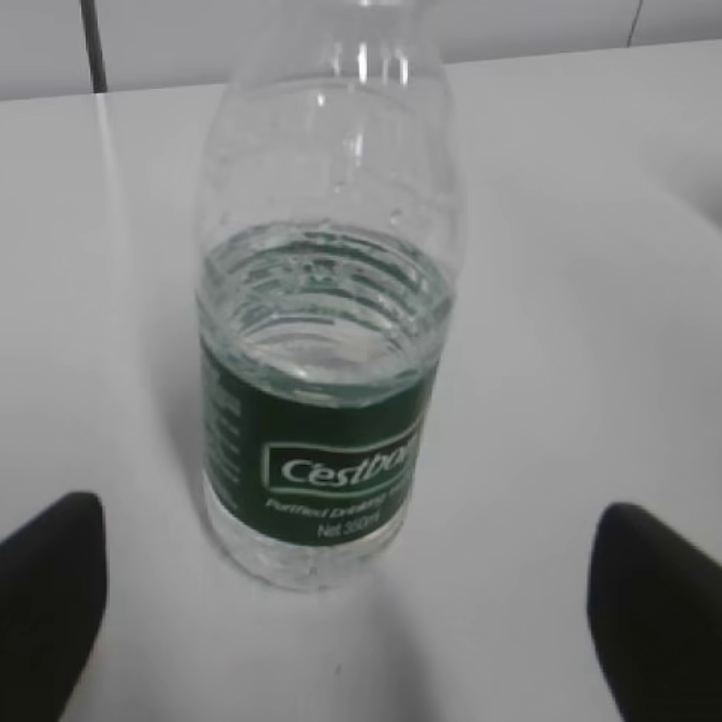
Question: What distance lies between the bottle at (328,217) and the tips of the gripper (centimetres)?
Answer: 25.3

